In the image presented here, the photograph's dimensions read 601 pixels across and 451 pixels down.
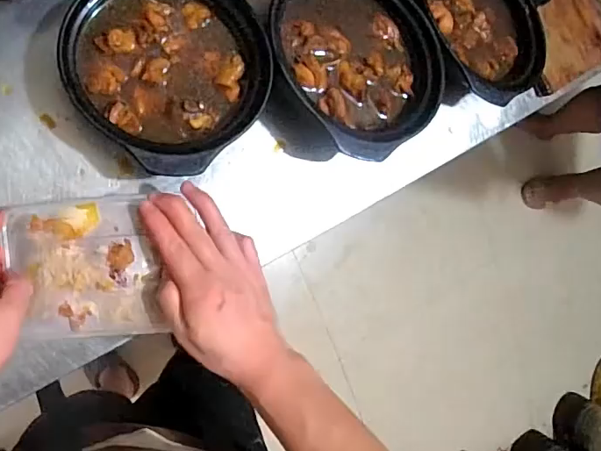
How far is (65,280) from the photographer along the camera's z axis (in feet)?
1.30

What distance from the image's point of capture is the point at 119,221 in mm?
413

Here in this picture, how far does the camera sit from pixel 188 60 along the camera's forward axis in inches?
17.84

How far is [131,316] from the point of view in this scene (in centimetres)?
41.3
